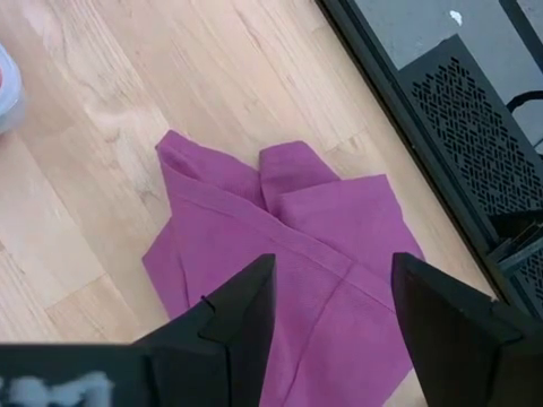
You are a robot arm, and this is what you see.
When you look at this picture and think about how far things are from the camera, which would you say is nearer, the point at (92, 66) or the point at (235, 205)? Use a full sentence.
The point at (92, 66) and the point at (235, 205) differ in depth, and the closer of them is the point at (235, 205).
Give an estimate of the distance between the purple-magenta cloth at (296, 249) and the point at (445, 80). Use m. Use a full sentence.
The straight-line distance between the purple-magenta cloth at (296, 249) and the point at (445, 80) is 0.525 m.
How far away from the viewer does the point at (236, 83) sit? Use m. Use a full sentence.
In camera coordinates, the point at (236, 83) has a depth of 0.294 m.
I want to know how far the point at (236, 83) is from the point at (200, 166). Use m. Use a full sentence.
The distance from the point at (236, 83) to the point at (200, 166) is 0.077 m.
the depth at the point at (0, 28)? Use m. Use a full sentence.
The distance from the camera to the point at (0, 28) is 0.280 m.
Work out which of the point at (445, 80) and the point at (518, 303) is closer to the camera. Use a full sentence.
Comparing how far the point at (445, 80) and the point at (518, 303) are from the camera, the nearer is the point at (518, 303).
